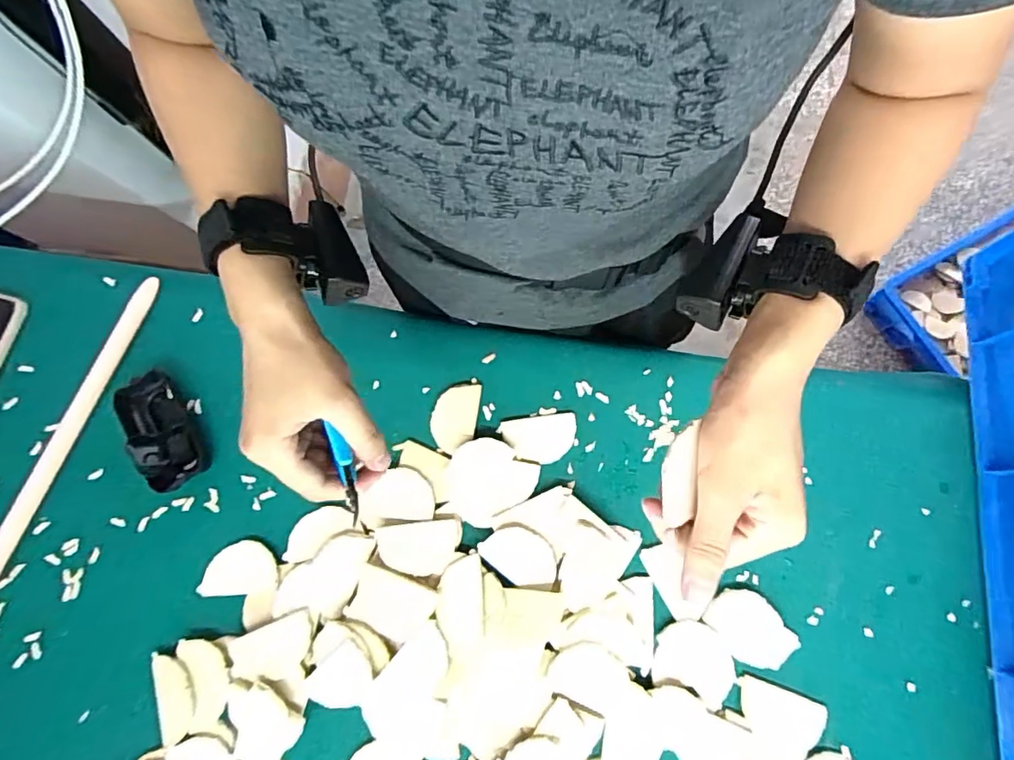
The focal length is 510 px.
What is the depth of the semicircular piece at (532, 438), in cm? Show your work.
Edge pixels: (497, 431), (576, 421)
True size ≈ 7.4 cm
Size in pixels = √((576 - 497)² + (431 - 421)²) = 80 px
Depth = focal length × true size / size in pixels = 510 × 7.4 / 80 = 47.2 cm
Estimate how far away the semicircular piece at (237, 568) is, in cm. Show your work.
Edge pixels: (195, 588), (276, 587)
True size ≈ 7.3 cm
Size in pixels = √((276 - 195)² + (588 - 587)²) = 81 px
Depth = focal length × true size / size in pixels = 510 × 7.3 / 81 = 46.0 cm
